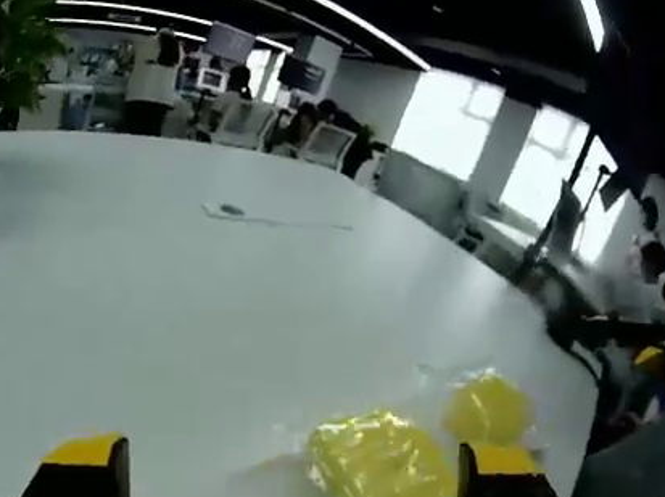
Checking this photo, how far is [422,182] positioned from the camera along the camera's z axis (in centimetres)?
160.0

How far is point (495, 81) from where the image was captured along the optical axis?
4310 millimetres

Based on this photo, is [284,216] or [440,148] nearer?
[284,216]

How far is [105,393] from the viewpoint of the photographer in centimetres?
16.6

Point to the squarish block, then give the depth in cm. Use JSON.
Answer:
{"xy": [379, 473], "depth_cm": 15.2}

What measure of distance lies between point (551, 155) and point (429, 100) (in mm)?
2163

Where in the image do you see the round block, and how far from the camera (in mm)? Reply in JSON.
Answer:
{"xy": [487, 407], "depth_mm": 245}

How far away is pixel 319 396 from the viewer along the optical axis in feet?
0.804

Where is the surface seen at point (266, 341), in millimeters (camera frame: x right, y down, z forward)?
(-56, 80, 280)

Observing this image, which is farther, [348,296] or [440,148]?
[440,148]

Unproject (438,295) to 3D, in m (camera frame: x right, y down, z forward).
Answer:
(0.175, 0.073, 0.537)

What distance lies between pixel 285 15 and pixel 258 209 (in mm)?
5573

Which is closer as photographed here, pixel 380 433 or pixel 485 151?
pixel 380 433

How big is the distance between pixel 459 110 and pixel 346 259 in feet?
16.900

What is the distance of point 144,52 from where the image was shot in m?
1.930

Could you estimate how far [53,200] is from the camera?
0.344m

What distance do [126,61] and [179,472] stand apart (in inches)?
113.12

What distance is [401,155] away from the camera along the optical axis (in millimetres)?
1585

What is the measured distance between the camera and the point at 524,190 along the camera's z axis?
13.445 ft
